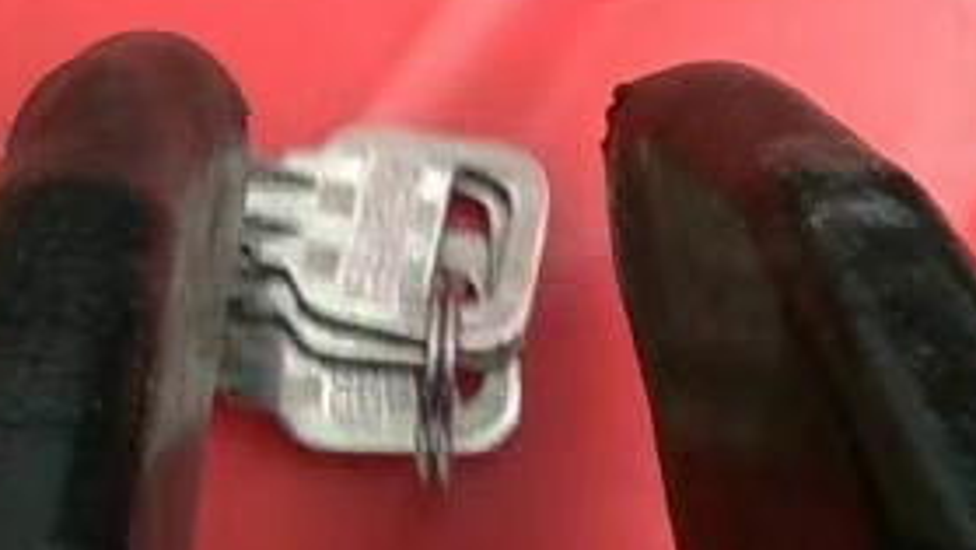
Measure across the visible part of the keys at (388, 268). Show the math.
Actual span ≈ 2.4 cm
Edge pixels: (362, 452), (408, 130)
Apparent span = √((408 − 362)² + (452 − 130)²) = 325 px
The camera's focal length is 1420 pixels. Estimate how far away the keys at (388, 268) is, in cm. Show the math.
Distance = focal length × actual span / apparent span = 1420 × 2.4 / 325 = 10.5 cm
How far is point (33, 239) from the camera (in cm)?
6.6
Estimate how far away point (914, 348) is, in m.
0.06
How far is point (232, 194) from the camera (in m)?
0.10
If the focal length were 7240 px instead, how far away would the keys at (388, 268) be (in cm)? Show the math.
Distance = focal length × actual span / apparent span = 7240 × 2.4 / 325 = 53.5 cm
